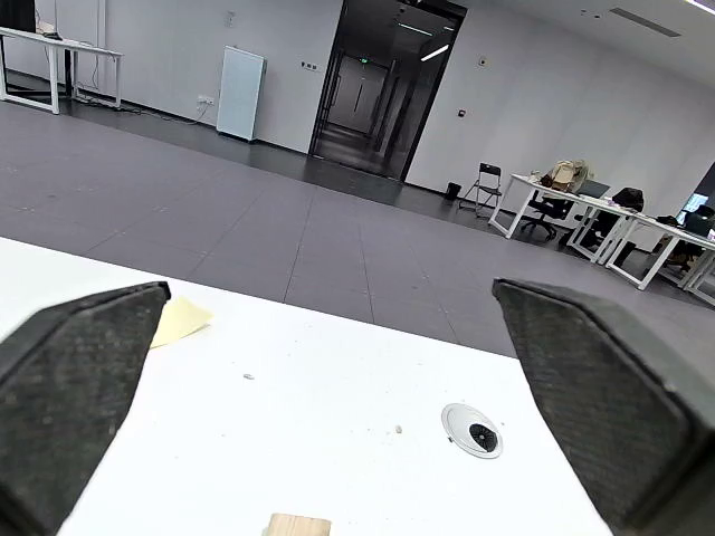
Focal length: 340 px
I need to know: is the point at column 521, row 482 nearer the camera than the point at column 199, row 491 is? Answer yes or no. No.
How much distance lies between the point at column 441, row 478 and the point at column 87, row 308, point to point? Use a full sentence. The point at column 441, row 478 and the point at column 87, row 308 are 29.3 cm apart.
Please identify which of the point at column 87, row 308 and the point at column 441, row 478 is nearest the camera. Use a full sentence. Of the point at column 87, row 308 and the point at column 441, row 478, the one in front from the camera's view is the point at column 87, row 308.
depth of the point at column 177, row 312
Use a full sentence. From the viewpoint of this photo, the point at column 177, row 312 is 36.2 cm away.
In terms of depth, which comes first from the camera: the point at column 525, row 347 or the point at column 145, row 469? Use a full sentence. Of the point at column 525, row 347 and the point at column 145, row 469, the one in front from the camera's view is the point at column 525, row 347.
